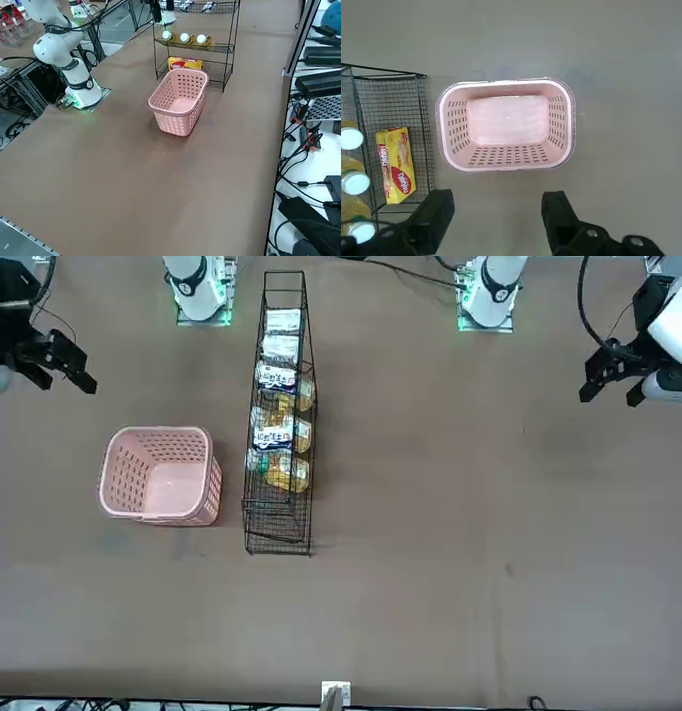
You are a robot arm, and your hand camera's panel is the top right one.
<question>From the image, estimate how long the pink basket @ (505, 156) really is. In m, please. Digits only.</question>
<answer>0.301</answer>
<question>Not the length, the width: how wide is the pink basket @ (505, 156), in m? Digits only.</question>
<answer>0.197</answer>
